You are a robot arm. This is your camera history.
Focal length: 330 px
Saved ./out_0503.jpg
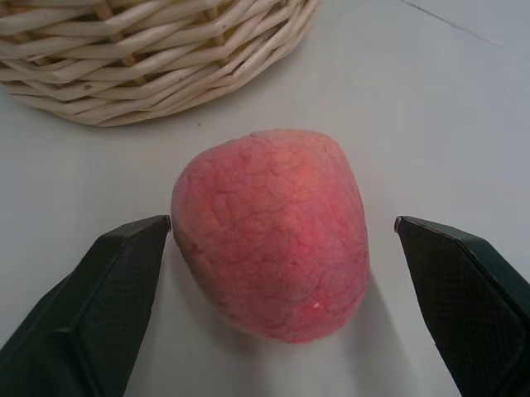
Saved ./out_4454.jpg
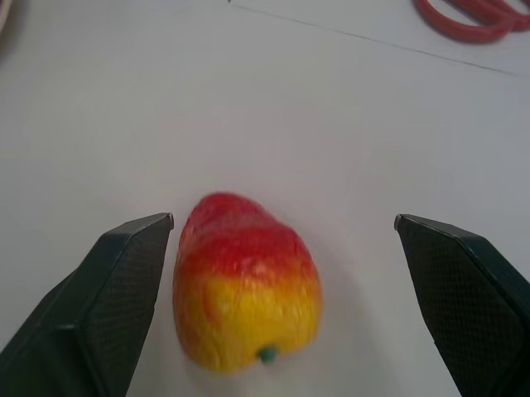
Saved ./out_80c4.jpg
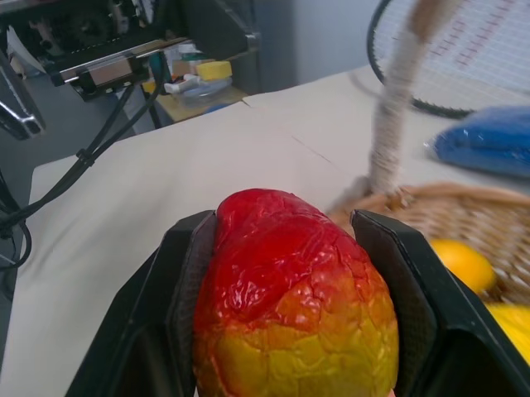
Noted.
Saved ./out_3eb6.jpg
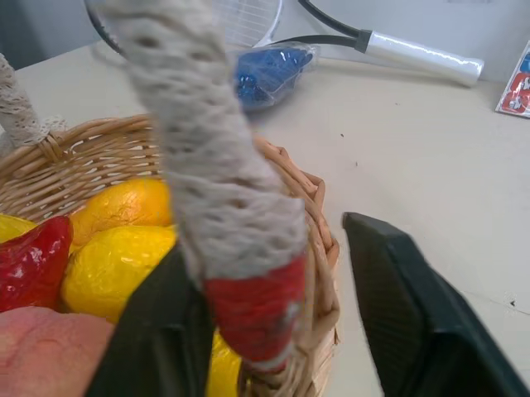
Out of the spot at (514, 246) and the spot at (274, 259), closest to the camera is the spot at (274, 259).
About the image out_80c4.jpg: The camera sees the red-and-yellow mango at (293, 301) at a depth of 6.2 cm.
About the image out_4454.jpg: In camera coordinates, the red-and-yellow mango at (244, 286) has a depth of 9.1 cm.
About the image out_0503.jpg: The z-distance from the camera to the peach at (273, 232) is 7.6 cm.
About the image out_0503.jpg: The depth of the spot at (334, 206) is 8.3 cm.
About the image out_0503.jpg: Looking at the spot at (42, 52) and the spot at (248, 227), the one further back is the spot at (42, 52).
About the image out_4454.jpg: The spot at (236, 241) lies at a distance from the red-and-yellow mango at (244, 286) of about 1.6 cm.
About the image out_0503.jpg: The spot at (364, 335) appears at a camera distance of 10.9 cm.
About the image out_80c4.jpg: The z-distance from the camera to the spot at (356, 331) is 6.2 cm.
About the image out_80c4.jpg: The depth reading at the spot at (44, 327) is 27.9 cm.
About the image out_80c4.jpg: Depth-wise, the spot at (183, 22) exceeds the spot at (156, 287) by 8.2 cm.
